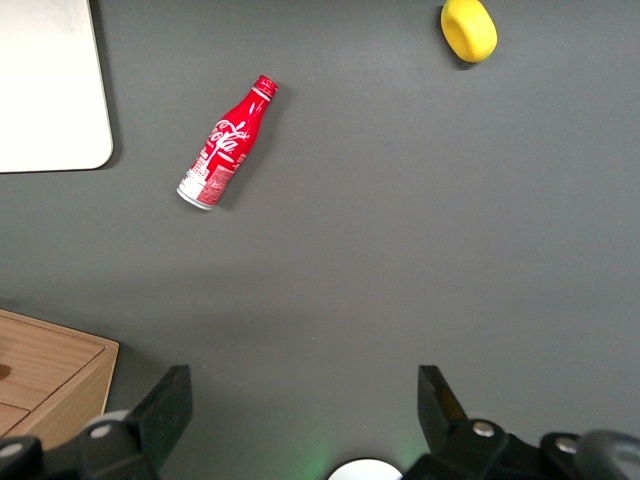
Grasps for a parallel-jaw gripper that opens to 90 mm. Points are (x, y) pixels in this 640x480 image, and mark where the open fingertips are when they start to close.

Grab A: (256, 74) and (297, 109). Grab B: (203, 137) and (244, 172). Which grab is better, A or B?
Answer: B

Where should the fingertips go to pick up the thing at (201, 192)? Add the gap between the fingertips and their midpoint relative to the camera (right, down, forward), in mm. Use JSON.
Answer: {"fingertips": [[209, 126], [255, 158]], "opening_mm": 71, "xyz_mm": [-121, -129, 506]}

